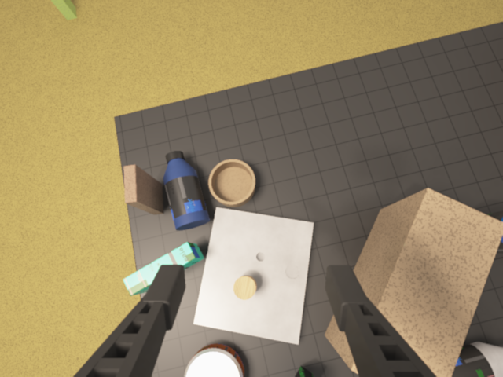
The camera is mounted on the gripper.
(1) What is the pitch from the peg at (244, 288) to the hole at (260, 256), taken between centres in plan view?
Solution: About 5.0 cm
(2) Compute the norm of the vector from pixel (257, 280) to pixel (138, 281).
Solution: About 17.6 cm
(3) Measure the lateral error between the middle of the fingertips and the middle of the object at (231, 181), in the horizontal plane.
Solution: About 14.2 cm
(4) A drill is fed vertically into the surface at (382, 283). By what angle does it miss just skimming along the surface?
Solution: About 0 degrees
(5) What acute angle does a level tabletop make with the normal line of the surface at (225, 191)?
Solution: About 90 degrees
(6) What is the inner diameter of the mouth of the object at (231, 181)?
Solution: About 6.7 cm
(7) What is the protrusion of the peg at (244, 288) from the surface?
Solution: About 3.8 cm
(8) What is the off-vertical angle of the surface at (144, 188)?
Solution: About 0 degrees
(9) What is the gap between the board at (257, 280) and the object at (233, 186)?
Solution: About 0.5 cm
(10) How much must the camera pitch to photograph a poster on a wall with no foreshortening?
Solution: About 76 degrees
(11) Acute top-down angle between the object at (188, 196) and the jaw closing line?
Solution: About 72 degrees
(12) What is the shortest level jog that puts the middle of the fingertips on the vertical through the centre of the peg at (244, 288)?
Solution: About 4.2 cm
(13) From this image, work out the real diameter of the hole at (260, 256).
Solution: About 1.4 cm
